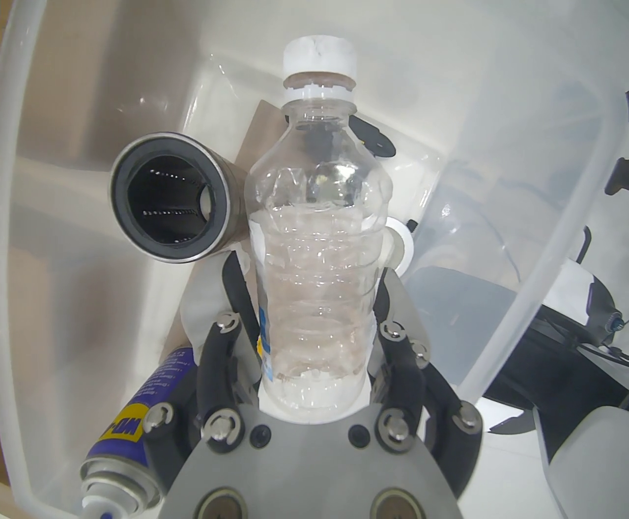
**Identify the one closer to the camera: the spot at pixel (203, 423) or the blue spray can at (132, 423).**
The spot at pixel (203, 423).

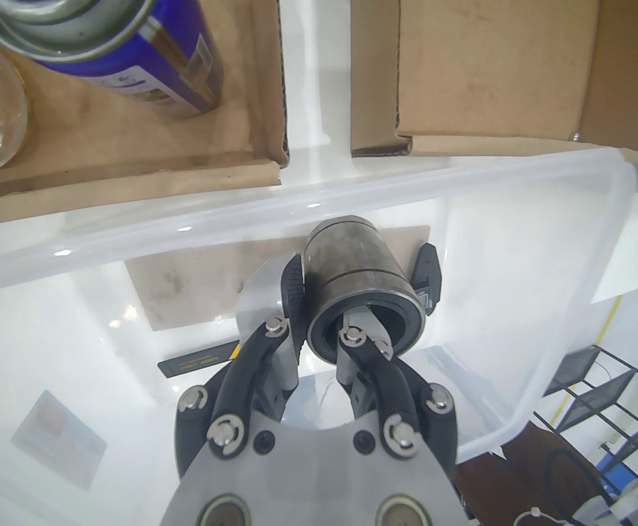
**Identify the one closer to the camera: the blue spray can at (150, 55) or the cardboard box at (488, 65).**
The blue spray can.

